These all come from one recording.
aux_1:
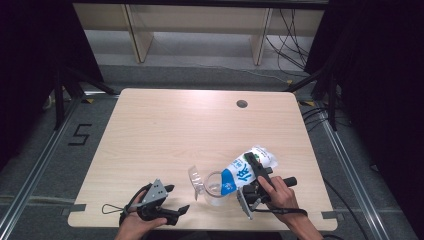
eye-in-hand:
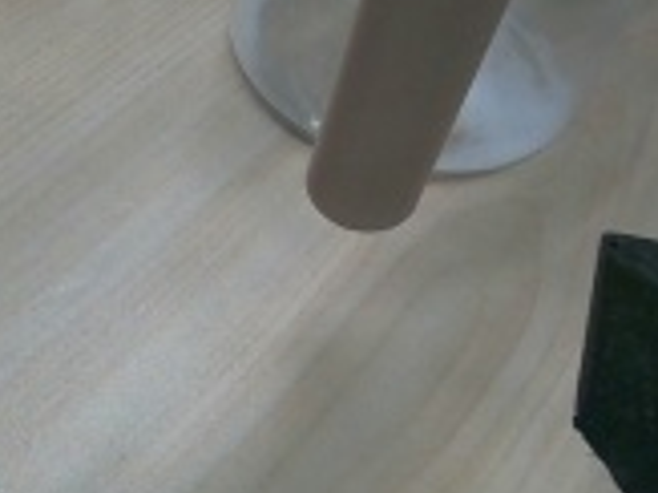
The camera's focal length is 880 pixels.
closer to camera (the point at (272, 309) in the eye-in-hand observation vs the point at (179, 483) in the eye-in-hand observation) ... The point at (179, 483) in the eye-in-hand observation
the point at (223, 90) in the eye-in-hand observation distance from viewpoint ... 0.188 metres
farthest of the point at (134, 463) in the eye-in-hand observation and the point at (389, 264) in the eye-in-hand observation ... The point at (389, 264) in the eye-in-hand observation
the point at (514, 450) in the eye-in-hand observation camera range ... 0.153 metres
